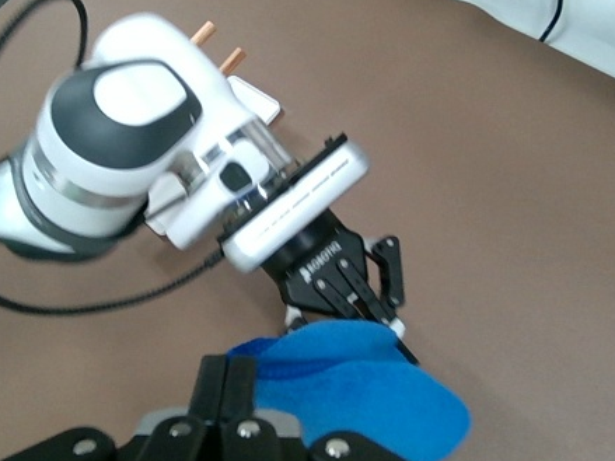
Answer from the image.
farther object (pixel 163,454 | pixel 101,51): Pixel 101,51.
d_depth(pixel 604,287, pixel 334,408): 13.4 inches.
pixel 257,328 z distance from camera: 24.3 inches.
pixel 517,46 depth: 26.8 inches.
